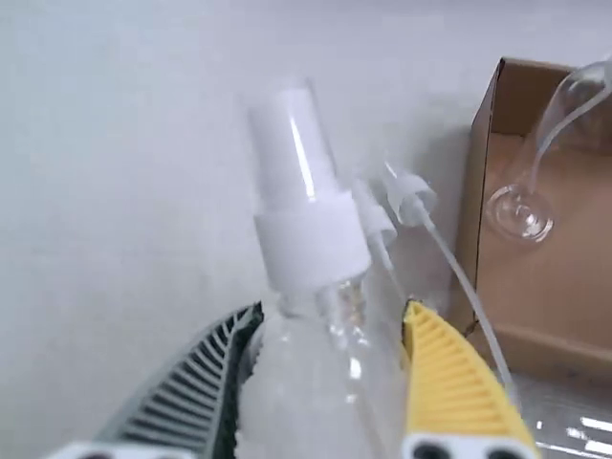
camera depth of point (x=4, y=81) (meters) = 0.326
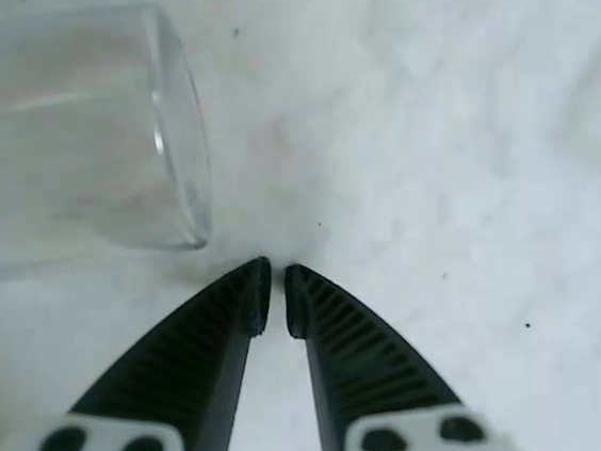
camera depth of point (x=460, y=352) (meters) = 0.161
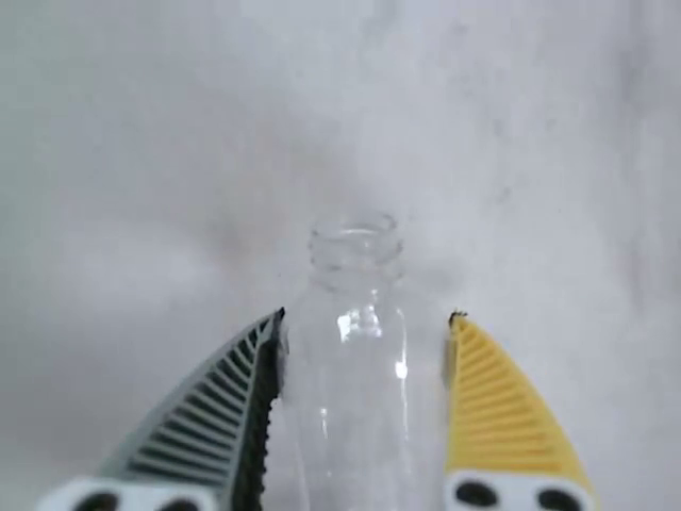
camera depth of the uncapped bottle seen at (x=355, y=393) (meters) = 0.124
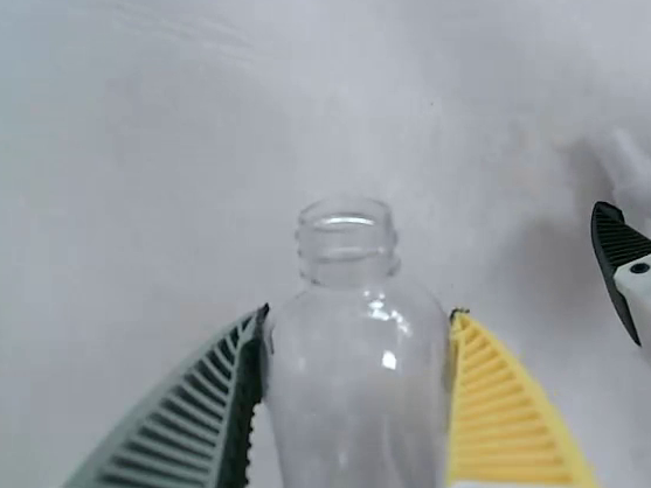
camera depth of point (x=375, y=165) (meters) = 0.267
